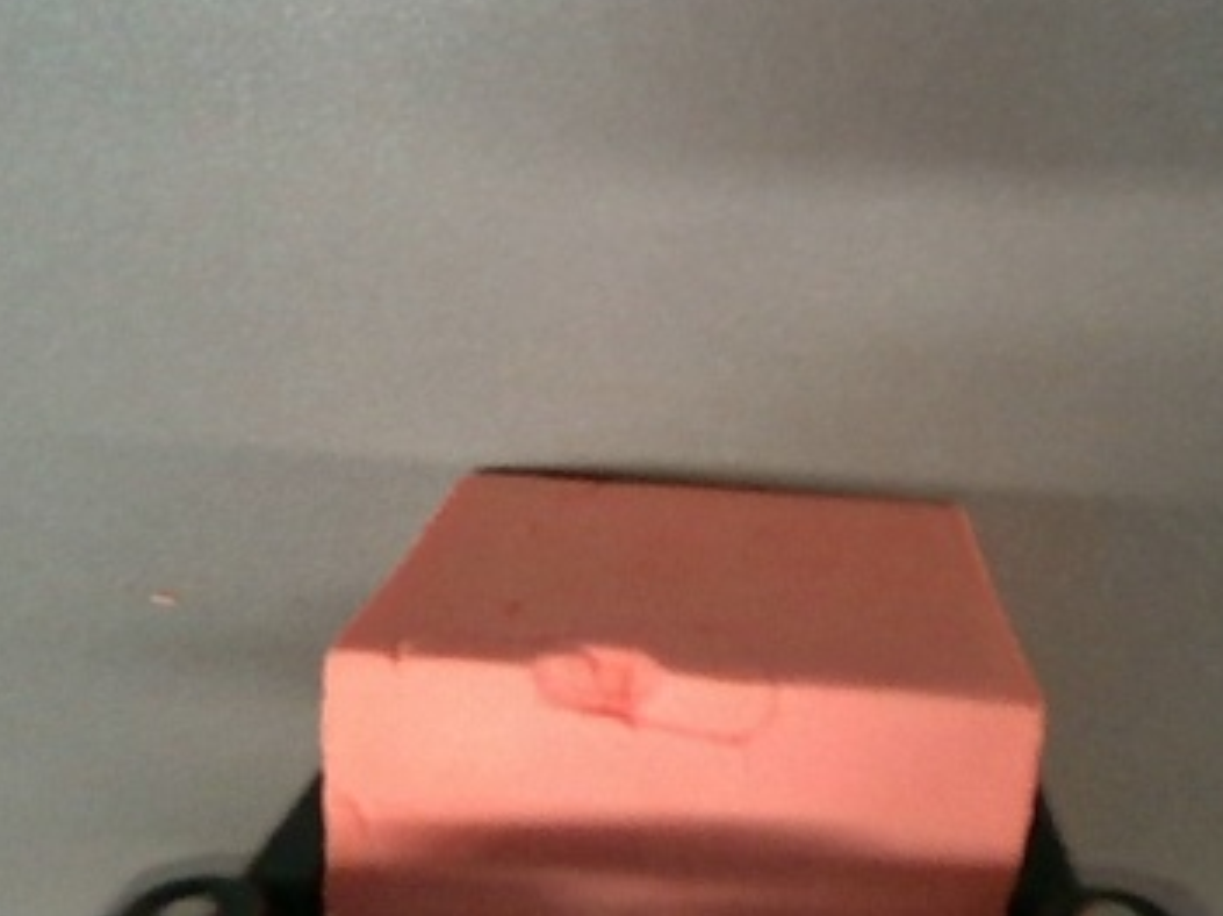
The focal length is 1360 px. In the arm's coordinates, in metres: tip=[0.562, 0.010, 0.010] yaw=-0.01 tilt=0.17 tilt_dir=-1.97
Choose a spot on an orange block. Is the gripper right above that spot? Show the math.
Orange block: pixel (684, 754)
Spot straight below the gripper: (685, 835)
Offset right in the image: about 0.006 m
Offset up in the image: about 0.035 m
Image right, in the arm's axes = (cos(yaw), sin(yaw)) = (cos(-0.01), sin(-0.01)) = (1.000, -0.010)
Image up, in the arm's axes = (-sin(yaw), cos(yaw)) = (0.010, 1.000)
Move = offset right * image right + offset up * image up = 0.006 * (1.000, -0.010) + 0.035 * (0.010, 1.000) = (0.006, 0.035) m
New position = tip + move = (0.562, 0.010) + (0.006, 0.035) = (0.568, 0.045) m
Length of the move = sqrt(0.006^2 + 0.035^2) = 0.036 m
Lined up (within 0.02 m)? 0.036 >= 0.02, so no
